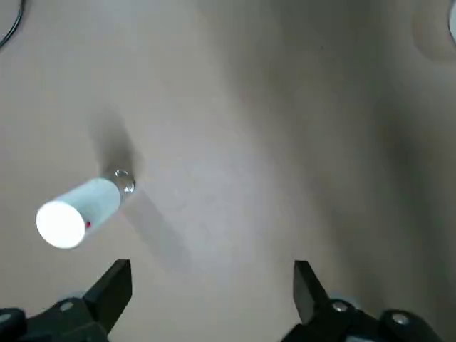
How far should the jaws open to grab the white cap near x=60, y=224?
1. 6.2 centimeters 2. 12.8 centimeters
1
